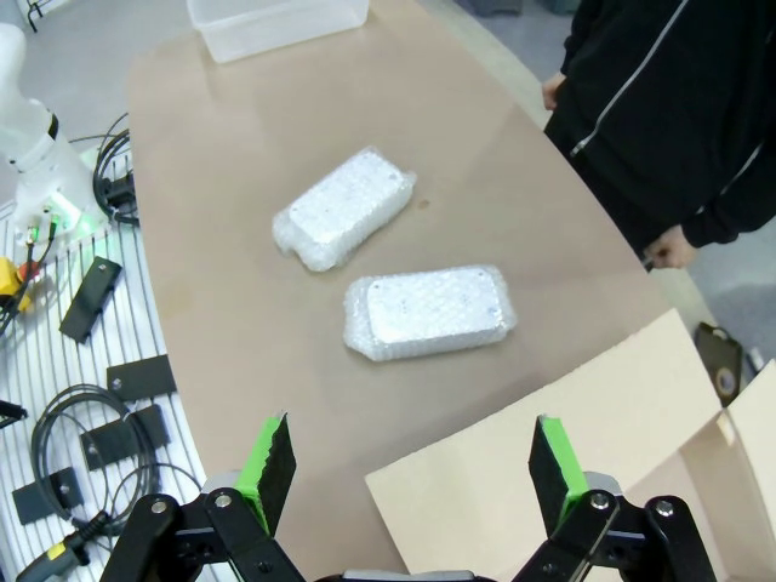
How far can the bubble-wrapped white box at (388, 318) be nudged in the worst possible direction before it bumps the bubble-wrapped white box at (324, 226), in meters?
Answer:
0.04 m
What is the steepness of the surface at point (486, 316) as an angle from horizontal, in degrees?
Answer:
0 degrees
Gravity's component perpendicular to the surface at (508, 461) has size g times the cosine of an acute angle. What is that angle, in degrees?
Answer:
6 degrees
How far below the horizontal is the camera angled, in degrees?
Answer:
65 degrees
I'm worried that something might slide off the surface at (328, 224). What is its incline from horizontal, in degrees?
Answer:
2 degrees
